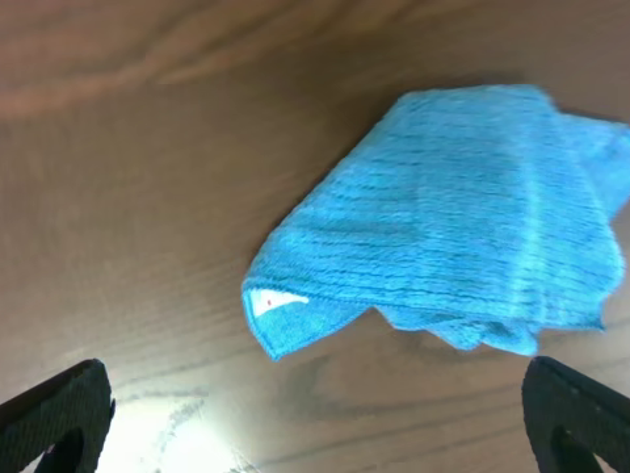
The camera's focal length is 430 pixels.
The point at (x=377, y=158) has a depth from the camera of 9.4 in.
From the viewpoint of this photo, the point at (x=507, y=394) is 10.8 in away.
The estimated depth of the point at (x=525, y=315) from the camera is 9.5 in.
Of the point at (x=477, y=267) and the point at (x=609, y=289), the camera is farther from the point at (x=609, y=289).
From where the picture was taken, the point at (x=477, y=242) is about 9.2 in away.
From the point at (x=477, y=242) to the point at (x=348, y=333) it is 3.6 in.
